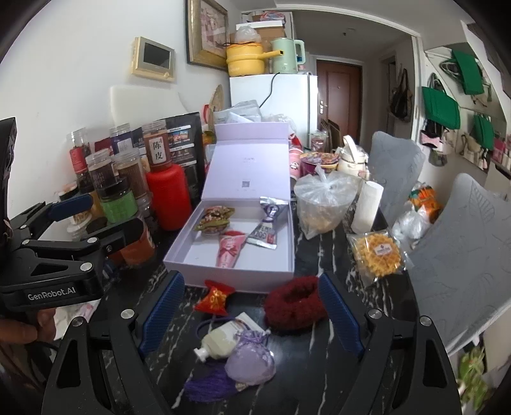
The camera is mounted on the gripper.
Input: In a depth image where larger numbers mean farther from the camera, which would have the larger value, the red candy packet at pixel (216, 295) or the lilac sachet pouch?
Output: the red candy packet
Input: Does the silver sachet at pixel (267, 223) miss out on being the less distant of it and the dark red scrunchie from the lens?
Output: yes
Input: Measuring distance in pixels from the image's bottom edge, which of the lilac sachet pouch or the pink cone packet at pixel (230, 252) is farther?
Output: the pink cone packet
